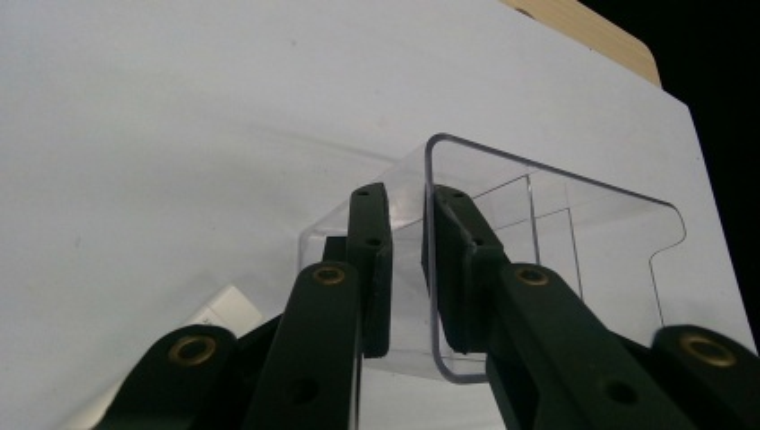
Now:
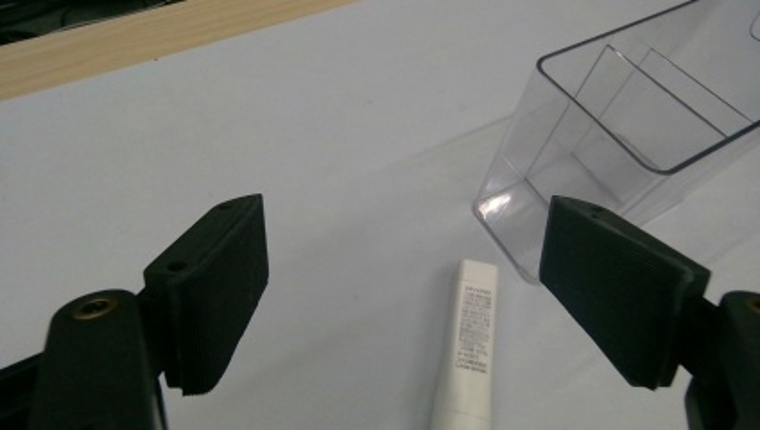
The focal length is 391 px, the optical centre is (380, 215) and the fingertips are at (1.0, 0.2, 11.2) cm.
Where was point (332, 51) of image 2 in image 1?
out of view
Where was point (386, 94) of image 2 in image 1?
[317, 47]
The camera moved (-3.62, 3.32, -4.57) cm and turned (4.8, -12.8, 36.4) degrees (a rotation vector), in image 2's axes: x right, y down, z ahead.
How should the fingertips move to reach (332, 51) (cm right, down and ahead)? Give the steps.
Same point in image 1: out of view, so can't triangulate
Estimated depth ≈ 29.3 cm
Right of the camera = (x - centre x) * depth / focal length = (332 - 380) * 29.3 / 391 = -3.6 cm
Down from the camera = (y - centre y) * depth / focal length = (51 - 215) * 29.3 / 391 = -12.3 cm
From the fingertips = (right, down, depth) - fingertips = (-3.6, -12.3, 29.3) - (1.0, 0.2, 11.2) = (-4.6, -12.5, 18.1) cm
Is that point where the fingertips would close? no
